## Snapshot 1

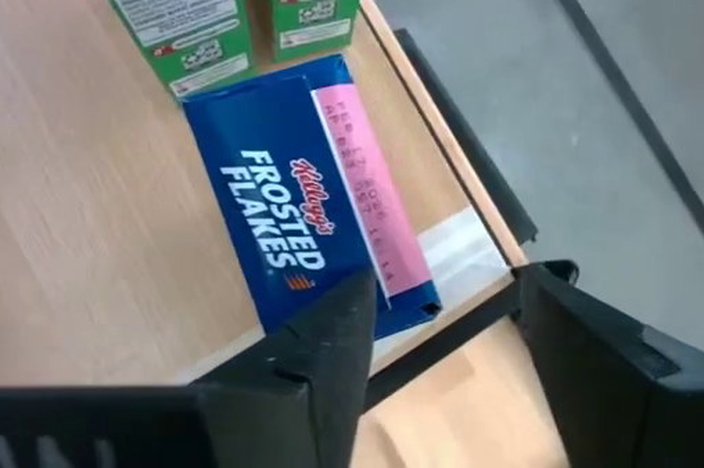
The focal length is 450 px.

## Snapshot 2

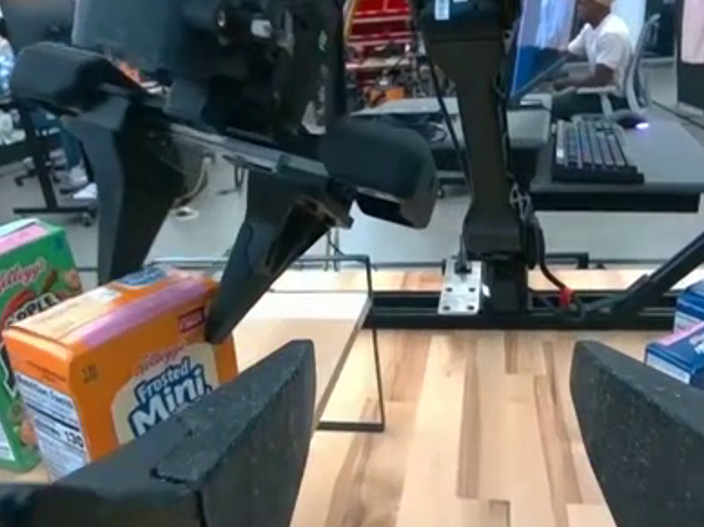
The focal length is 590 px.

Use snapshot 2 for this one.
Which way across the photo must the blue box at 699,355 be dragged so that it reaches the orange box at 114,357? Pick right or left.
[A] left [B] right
[A]
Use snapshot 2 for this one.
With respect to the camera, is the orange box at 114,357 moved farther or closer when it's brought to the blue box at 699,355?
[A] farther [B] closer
[A]
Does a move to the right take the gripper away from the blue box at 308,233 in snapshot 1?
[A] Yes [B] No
[A]
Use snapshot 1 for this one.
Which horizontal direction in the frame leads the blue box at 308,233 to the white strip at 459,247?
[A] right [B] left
[A]
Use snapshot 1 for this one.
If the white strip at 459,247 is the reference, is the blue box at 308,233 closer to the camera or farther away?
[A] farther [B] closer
[B]
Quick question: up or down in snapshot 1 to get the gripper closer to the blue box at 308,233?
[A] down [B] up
[B]
